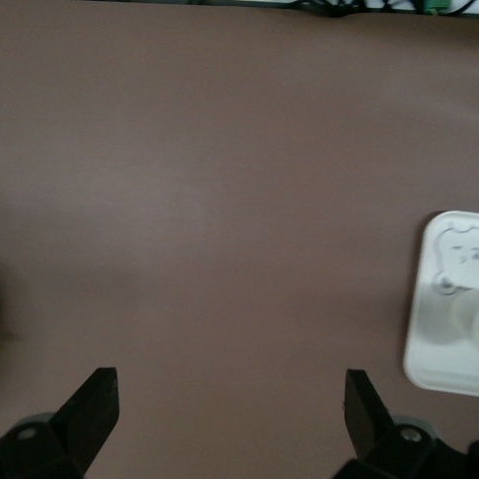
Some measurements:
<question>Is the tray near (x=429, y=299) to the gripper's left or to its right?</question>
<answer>Right</answer>
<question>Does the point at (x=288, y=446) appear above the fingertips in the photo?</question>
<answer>No</answer>
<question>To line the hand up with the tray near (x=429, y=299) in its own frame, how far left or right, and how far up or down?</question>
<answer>Right 22.6cm, down 3.5cm</answer>
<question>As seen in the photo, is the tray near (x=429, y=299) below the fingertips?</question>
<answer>No</answer>
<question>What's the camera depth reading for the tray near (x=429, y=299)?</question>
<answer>47.9cm</answer>
